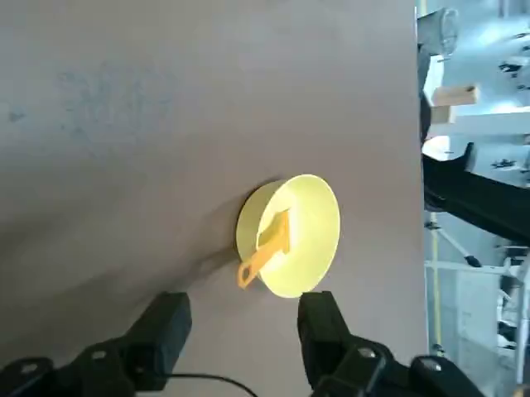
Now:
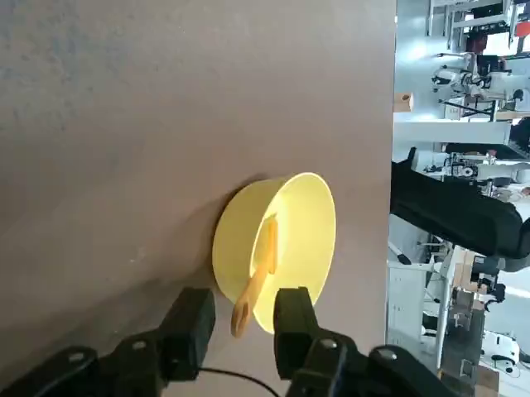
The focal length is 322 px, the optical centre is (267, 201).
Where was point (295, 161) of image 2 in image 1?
[308, 166]
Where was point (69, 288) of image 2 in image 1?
[138, 252]
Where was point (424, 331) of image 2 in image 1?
[505, 342]
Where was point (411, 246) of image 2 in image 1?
[487, 248]
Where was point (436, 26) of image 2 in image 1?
[513, 4]
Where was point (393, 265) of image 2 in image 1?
[462, 267]
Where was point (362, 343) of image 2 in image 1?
[396, 333]
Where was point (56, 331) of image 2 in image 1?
[132, 278]
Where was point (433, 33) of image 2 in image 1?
[510, 12]
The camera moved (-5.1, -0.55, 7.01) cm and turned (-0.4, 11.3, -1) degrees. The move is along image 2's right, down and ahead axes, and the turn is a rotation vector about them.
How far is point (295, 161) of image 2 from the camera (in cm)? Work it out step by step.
Match in image 1: (308, 166)
Lens distortion: small
With the camera's turn undone = (308, 166) rotated by (0.4, -11.3, 1) degrees = (245, 164)
Shift in x = 245 − 295 = -50 px
Pixels from centre = 245 − 267 = -22 px
Depth = (focal length × move right − pixels from centre × move ahead) / shift = (322 × (-5.1) − (-22) × 7.01) / (-50) = (-1642.2 − (-154.22)) / (-50) = -1487.98 / (-50) = 29.8 cm
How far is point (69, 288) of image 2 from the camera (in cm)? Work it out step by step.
Match in image 1: (138, 252)
Lens distortion: small
With the camera's turn undone = (138, 252) rotated by (0.4, -11.3, 1) degrees = (56, 252)
Shift in y = 252 − 288 = -36 px
Pixels from centre = 252 − 201 = 51 px
Depth = (focal length × move down − pixels from centre × move ahead) / shift = (322 × (-0.55) − 51 × 7.01) / (-36) = (-177.1 − 357.51) / (-36) = -534.61 / (-36) = 14.9 cm
